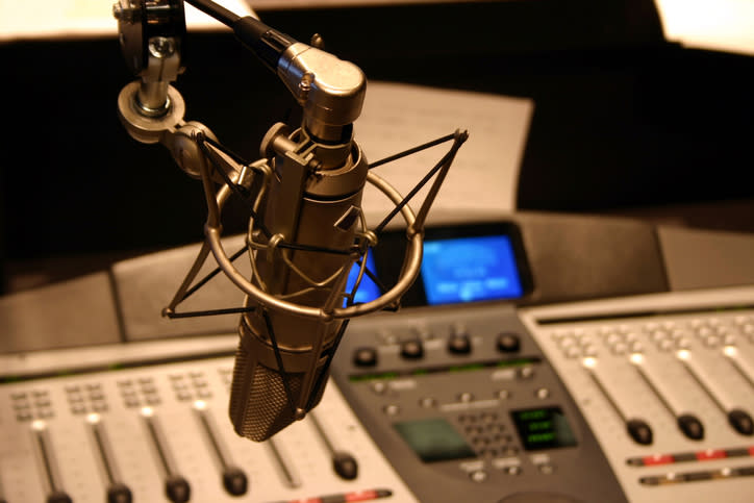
How far is pixel (667, 246) from me, looking through this camera?
(a) 88.2 cm
(b) 136.9 cm
(c) 212.4 cm
b

Where along the depth axis is pixel (30, 220), counting from the camera?
(a) 465.4 cm
(b) 139.3 cm
(c) 254.6 cm
b

Please tell me whether the lcd display near (470, 270) or the condenser microphone near (311, 232) is farther from the camera.
(a) the condenser microphone
(b) the lcd display
b

Depth reading at the microphone mount ring near (315, 311)?
(a) 37.5 cm
(b) 341.1 cm
(c) 78.3 cm
(d) 163.4 cm
c

How far from the camera would you say pixel (152, 27) is?
(a) 380.0 cm
(b) 176.3 cm
(c) 81.8 cm
(d) 818.8 cm
c

